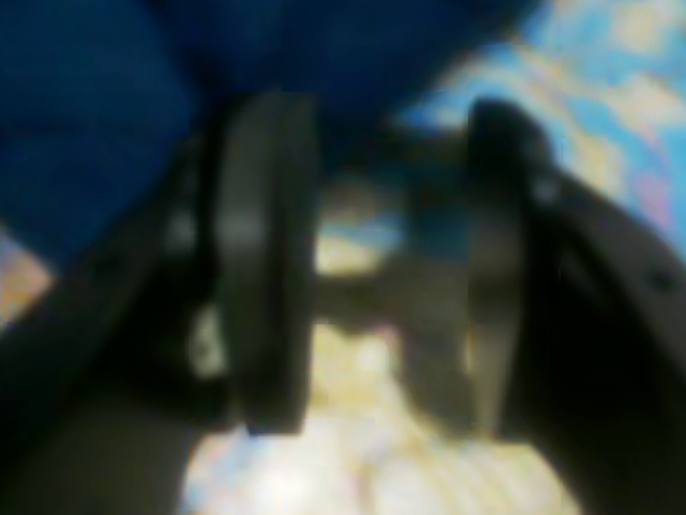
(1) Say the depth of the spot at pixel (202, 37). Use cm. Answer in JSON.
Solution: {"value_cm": 16.7}
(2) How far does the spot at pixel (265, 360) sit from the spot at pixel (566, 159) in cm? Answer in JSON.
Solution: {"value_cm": 10.3}
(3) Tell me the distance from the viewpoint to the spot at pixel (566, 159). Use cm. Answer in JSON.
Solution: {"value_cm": 17.5}
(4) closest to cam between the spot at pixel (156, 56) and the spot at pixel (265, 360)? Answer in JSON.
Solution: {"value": "spot at pixel (265, 360)"}
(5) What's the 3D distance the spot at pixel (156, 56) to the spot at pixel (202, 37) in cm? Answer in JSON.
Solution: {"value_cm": 1.1}
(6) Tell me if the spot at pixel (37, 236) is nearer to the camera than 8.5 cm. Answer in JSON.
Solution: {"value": false}
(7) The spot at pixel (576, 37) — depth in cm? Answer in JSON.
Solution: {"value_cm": 16.7}
